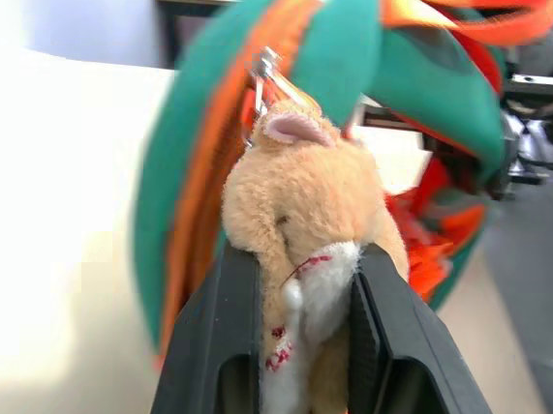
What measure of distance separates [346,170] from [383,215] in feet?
0.046

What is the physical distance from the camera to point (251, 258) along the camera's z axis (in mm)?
75

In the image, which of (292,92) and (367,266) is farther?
(292,92)

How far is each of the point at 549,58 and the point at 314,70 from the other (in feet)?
0.804

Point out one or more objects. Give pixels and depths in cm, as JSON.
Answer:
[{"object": "tan plush toy", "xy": [306, 216], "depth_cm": 7.6}]

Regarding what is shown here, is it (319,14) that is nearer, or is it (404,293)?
(404,293)

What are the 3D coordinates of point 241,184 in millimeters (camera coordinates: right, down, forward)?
(-7, -5, 81)

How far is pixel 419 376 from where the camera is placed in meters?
0.061

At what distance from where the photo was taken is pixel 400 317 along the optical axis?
66 millimetres

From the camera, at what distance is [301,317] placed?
0.073 meters

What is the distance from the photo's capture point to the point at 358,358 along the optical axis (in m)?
0.069

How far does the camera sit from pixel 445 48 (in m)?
0.138

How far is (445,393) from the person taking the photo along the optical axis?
5.7cm

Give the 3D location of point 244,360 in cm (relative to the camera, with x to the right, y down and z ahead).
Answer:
(-0.5, 2.4, 6.0)

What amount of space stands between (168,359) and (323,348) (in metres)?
0.030

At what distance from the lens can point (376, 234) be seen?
81 millimetres
